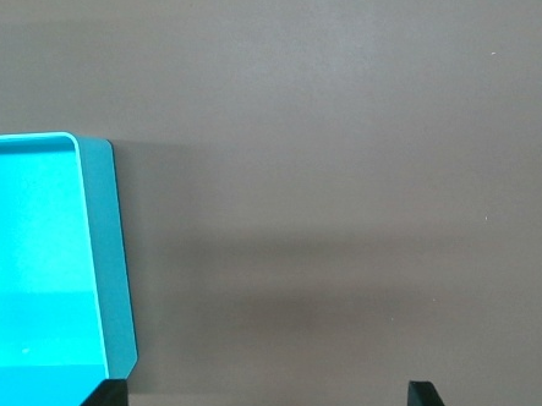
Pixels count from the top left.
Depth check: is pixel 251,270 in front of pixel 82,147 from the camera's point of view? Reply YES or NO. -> NO
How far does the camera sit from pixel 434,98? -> about 55 centimeters
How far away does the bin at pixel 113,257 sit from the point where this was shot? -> about 58 centimeters
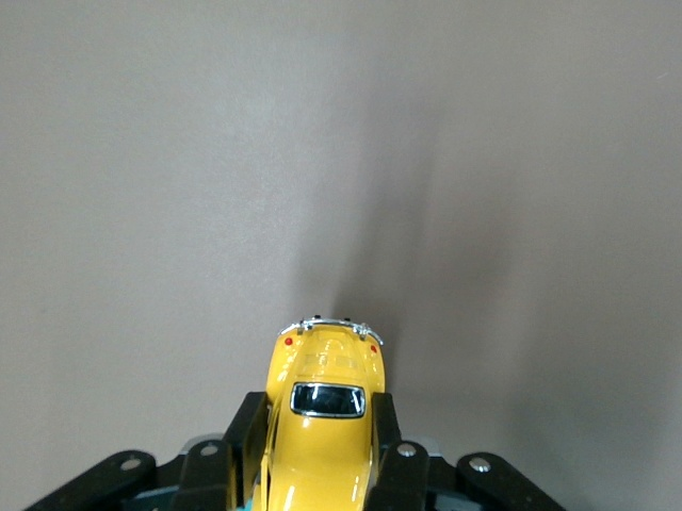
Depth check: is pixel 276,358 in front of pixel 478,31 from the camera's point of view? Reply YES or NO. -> YES
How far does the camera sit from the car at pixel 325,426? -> about 14 centimeters
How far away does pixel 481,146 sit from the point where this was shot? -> about 28 centimeters
